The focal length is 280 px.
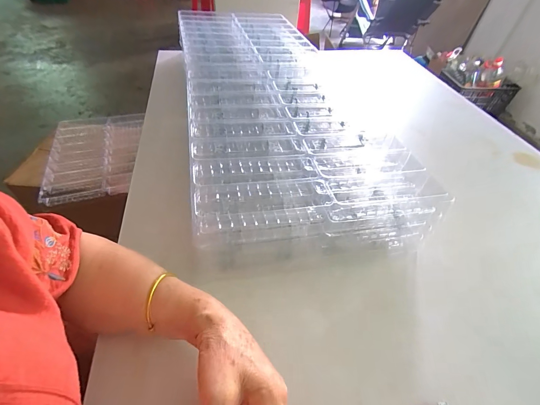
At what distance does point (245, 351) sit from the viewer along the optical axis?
0.242 metres

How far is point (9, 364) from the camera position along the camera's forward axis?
17.7 centimetres

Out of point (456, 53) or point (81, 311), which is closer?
point (81, 311)

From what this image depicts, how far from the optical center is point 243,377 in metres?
0.224

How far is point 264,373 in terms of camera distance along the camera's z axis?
231mm

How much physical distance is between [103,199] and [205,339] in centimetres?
71.9

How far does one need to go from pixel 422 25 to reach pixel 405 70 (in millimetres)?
1689

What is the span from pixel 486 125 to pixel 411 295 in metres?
0.557

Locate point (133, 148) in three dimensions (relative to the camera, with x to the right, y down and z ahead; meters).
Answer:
(-0.475, -0.187, 0.959)

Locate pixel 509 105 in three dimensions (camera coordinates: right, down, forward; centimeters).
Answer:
(161.6, -65.6, 189.8)

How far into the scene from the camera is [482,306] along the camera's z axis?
1.222 feet

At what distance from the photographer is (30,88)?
6.707ft

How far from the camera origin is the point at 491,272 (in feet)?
1.348

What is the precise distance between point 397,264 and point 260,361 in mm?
265

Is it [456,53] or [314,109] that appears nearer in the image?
[314,109]

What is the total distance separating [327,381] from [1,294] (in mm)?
316

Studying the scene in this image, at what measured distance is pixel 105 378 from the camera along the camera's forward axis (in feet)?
0.996

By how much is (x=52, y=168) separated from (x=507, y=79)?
2.572m

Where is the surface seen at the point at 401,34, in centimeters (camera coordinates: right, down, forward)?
(106.3, -136.3, 228.4)

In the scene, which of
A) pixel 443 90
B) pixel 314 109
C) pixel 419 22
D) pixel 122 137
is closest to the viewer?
pixel 314 109

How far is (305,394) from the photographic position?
29.7 centimetres

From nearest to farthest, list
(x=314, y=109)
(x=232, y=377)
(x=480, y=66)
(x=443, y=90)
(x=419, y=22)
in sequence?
(x=232, y=377)
(x=314, y=109)
(x=443, y=90)
(x=480, y=66)
(x=419, y=22)

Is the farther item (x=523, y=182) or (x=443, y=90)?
(x=443, y=90)
